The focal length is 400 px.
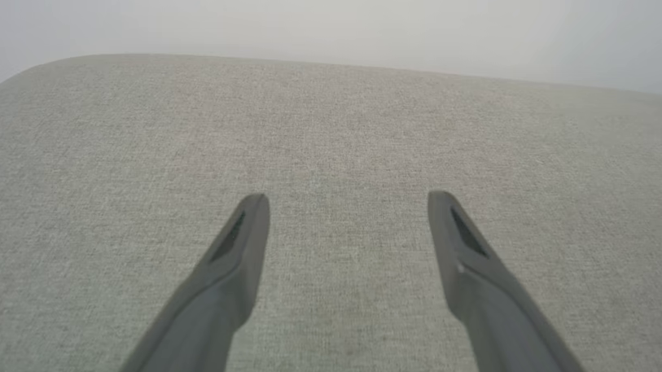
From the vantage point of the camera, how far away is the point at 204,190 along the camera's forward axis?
0.825ft

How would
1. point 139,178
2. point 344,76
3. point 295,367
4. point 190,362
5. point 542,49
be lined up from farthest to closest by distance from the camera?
point 542,49
point 344,76
point 139,178
point 295,367
point 190,362

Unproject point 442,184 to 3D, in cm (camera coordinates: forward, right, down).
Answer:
(25.9, 7.2, -0.1)

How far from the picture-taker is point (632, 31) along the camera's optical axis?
54.6 centimetres

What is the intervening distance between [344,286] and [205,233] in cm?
8.1

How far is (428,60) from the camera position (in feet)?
1.872

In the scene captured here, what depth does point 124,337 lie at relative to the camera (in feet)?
0.613

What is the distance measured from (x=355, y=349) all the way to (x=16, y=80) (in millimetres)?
381

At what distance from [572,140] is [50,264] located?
0.352 metres

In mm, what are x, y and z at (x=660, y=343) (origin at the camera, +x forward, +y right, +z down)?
(191, 160, 77)

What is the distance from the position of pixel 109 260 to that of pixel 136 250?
0.043 ft

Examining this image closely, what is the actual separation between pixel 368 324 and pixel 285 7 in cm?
44.9

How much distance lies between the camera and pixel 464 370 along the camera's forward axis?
18.2cm

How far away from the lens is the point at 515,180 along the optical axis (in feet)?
0.868

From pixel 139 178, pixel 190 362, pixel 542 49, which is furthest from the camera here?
pixel 542 49

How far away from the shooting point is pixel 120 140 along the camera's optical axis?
0.949 feet

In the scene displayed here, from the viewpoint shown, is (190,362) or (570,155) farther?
(570,155)

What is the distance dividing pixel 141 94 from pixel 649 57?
715 millimetres

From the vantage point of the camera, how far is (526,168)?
0.274 meters

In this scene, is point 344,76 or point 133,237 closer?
point 133,237

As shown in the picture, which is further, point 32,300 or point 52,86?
point 52,86

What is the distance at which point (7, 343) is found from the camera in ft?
0.603

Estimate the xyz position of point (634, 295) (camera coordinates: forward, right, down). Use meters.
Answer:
(0.207, 0.160, 0.058)
